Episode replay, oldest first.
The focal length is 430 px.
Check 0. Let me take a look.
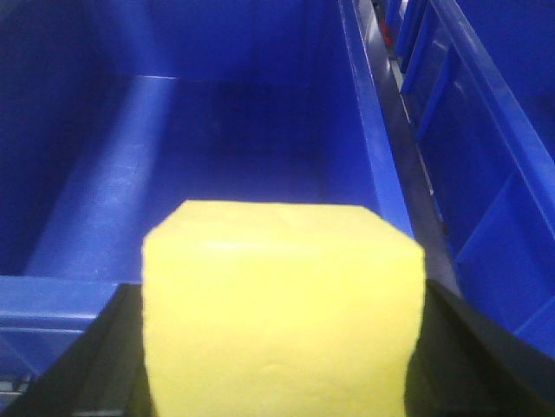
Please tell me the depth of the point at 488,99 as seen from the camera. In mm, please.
367

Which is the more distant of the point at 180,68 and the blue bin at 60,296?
point at 180,68

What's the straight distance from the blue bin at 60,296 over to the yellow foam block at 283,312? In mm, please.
175

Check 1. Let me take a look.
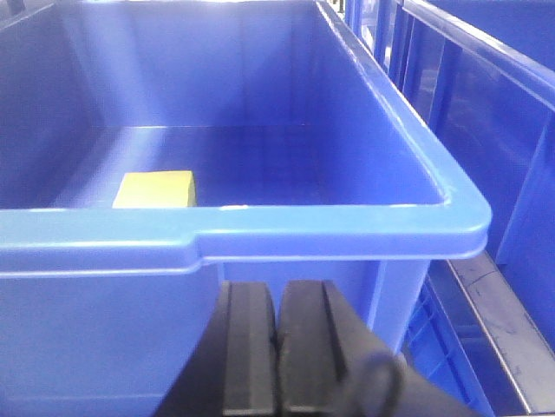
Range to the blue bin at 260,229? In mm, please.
162

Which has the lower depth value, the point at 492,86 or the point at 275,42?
point at 492,86

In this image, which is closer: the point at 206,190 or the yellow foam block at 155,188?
yellow foam block at 155,188

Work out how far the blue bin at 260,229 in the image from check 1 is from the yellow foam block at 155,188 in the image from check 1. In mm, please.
231

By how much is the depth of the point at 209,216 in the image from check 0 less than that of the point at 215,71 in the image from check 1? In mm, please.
461

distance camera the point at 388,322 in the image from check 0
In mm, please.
79

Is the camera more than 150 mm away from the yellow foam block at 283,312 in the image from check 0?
No.

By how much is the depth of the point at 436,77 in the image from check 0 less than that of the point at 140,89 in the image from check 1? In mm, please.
83

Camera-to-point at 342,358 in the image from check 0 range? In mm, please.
79

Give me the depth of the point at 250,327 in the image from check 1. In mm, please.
89

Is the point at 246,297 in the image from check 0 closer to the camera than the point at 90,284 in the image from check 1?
Yes.

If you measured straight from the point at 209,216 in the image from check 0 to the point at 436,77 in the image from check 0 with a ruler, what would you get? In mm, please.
452

